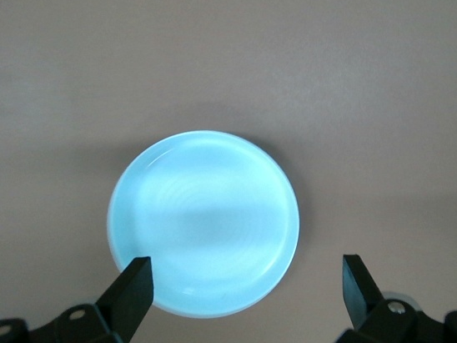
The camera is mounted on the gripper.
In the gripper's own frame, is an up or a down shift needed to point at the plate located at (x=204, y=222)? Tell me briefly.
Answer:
It's down in the gripper's frame.
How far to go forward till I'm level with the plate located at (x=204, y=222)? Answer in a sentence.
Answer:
The approach-axis offset between the TCP and the plate located at (x=204, y=222) is 16.4 centimeters.
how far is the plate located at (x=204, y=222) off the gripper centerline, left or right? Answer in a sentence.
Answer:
The lateral offset of the plate located at (x=204, y=222) from the gripper fingertips is 5.3 centimeters left.
